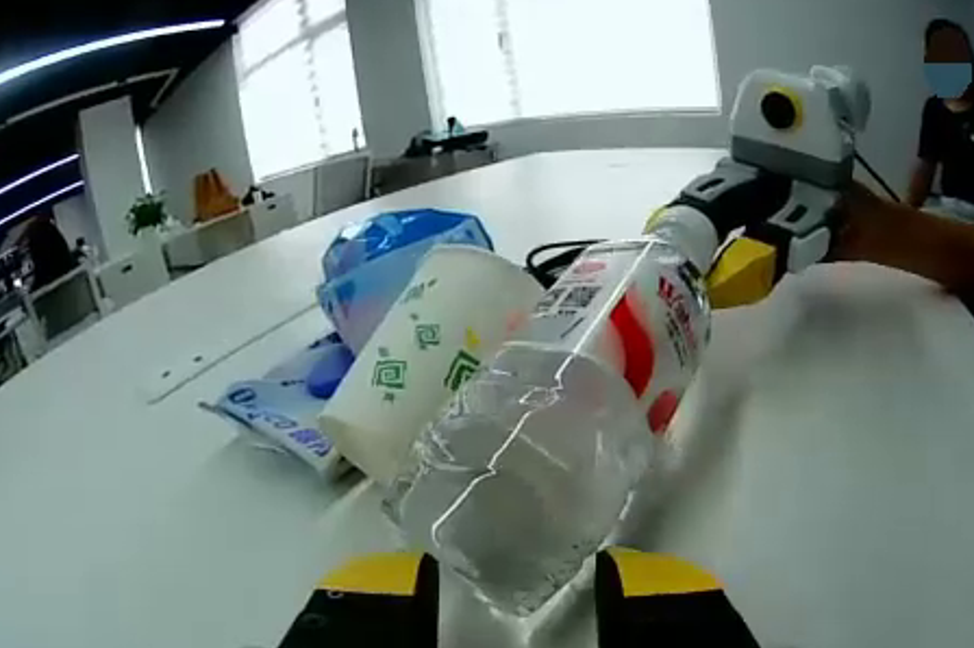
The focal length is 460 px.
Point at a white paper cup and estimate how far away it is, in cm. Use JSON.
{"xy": [466, 298], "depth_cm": 16.8}
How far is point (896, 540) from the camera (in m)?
0.115
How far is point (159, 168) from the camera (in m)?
4.537
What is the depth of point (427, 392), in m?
0.151
